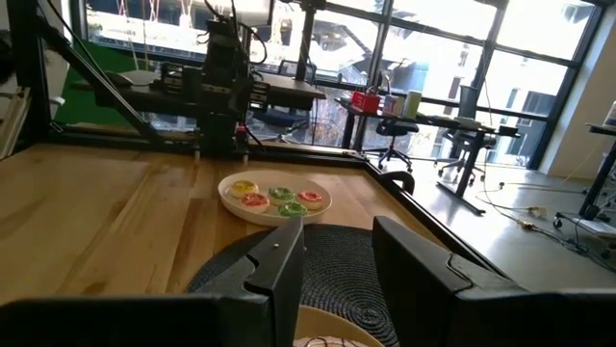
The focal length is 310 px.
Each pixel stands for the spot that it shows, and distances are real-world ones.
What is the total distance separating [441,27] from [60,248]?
160.99 inches

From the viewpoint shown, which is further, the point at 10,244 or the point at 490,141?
the point at 490,141

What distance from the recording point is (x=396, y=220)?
576 mm

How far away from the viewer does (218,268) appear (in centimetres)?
36.8

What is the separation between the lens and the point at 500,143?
14.213 feet

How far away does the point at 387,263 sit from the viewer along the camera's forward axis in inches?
3.55

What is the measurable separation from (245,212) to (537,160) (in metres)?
5.289

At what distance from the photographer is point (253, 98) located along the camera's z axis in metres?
0.568

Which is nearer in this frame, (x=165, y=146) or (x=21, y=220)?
(x=21, y=220)

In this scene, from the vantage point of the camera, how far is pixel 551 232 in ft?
9.245

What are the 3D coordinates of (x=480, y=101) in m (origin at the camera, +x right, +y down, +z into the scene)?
(2.188, -0.954, 4.027)

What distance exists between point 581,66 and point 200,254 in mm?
5435

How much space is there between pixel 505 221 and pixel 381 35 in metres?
2.302

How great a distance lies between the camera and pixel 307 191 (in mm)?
601

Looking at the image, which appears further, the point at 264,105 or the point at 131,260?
the point at 264,105

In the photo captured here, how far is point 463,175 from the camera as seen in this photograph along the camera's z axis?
3324 millimetres

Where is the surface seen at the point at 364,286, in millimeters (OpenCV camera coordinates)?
(64, 137, 382)

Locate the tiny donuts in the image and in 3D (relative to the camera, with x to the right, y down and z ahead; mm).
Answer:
(274, 197), at (-65, 38, 537)
